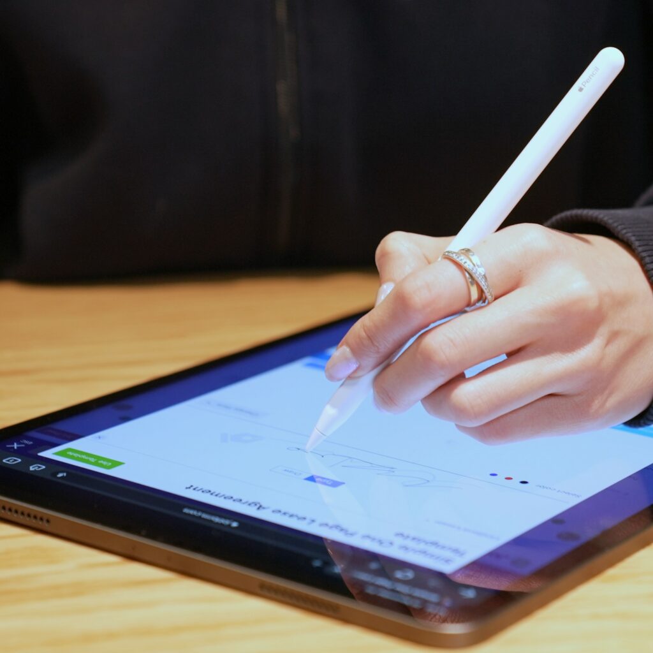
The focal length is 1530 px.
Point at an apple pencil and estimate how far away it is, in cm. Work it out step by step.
Pixel: (495, 208)
Endpoints: (306, 449), (616, 51)
Span in the image = √((616 − 306)² + (449 − 51)²) = 504 px
Actual span ≈ 17.2 cm
Distance from the camera = focal length × actual span ÷ span in the image = 1530 × 17.2 ÷ 504 = 52.2 cm
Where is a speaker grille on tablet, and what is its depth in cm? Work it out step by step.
Pixel: (298, 599)
Endpoints: (259, 586), (338, 611)
Span in the image = √((338 − 259)² + (611 − 586)²) = 83 px
Actual span ≈ 2.4 cm
Distance from the camera = focal length × actual span ÷ span in the image = 1530 × 2.4 ÷ 83 = 44.2 cm
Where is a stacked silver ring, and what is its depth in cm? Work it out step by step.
Pixel: (472, 275)
Endpoints: (459, 249), (487, 303)
Span in the image = √((487 − 459)² + (303 − 249)²) = 61 px
Actual span ≈ 1.9 cm
Distance from the camera = focal length × actual span ÷ span in the image = 1530 × 1.9 ÷ 61 = 47.7 cm
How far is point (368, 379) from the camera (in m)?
0.505
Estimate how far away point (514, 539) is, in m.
0.456
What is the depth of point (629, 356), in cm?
51.6
